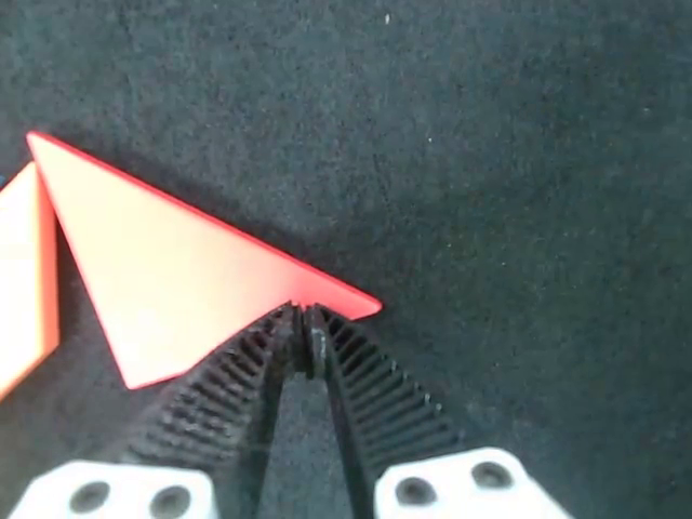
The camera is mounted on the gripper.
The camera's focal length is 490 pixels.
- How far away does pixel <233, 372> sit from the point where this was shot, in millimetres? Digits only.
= 99
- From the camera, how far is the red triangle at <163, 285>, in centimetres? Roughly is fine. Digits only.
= 12
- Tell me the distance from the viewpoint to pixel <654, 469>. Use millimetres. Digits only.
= 138
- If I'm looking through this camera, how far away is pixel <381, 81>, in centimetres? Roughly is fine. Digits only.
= 12
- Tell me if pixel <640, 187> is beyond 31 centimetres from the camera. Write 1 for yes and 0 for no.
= 0
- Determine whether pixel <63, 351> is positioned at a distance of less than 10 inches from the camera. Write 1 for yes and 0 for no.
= 1
